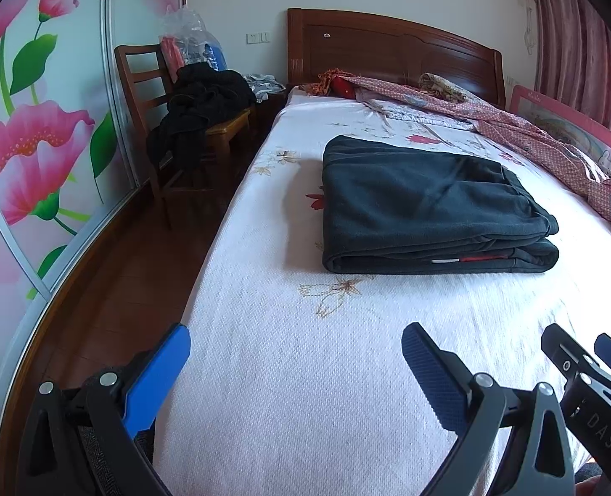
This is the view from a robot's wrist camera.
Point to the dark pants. column 434, row 208
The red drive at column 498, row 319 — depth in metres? Not found
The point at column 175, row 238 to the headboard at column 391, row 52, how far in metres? 1.86
